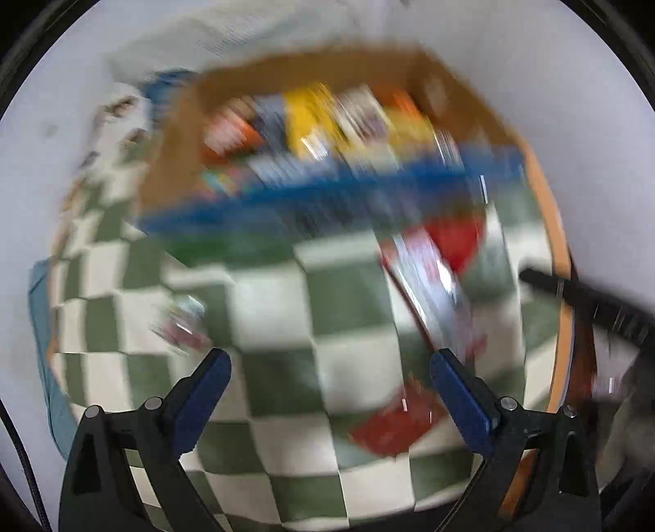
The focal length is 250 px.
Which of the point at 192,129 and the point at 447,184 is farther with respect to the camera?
the point at 192,129

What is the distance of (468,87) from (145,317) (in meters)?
0.46

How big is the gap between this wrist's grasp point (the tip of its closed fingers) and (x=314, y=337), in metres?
0.12

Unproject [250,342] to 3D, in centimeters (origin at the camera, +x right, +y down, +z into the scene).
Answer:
(-8.0, 6.6, 24.4)

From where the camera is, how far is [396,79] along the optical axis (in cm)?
27.4

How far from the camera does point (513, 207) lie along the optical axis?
255 millimetres

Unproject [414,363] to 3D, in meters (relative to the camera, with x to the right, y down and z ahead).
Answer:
(0.084, 0.084, 0.229)

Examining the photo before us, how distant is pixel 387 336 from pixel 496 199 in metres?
0.23

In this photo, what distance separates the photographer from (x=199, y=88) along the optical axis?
0.23m

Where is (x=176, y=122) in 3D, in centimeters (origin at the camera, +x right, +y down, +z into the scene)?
(-18.3, -18.7, 21.6)

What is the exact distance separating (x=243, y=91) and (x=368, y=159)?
0.669 feet

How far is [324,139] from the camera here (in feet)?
0.86

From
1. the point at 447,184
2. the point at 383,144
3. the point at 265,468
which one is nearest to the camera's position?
the point at 447,184

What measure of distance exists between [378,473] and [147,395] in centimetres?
28.2

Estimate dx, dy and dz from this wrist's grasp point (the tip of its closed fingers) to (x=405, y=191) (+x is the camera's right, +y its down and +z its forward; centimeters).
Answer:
(5.3, -9.4, 3.0)

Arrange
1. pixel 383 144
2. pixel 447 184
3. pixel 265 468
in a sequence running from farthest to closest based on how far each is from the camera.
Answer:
pixel 383 144, pixel 265 468, pixel 447 184

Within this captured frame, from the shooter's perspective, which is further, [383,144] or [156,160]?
[383,144]

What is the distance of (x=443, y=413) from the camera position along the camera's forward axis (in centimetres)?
22.0

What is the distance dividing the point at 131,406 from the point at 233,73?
0.45 meters

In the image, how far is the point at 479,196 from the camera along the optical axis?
0.599 feet

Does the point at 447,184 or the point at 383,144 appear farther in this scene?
the point at 383,144

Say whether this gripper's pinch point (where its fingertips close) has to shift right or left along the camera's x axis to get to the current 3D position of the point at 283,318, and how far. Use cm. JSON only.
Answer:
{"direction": "left", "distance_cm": 4.6}

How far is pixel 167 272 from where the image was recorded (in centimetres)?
25.3

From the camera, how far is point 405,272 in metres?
0.25

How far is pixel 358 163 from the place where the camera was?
25.5 centimetres

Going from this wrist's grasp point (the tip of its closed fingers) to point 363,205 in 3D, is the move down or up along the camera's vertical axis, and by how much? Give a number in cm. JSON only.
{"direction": "up", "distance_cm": 8.6}

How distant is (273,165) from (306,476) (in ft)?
1.13
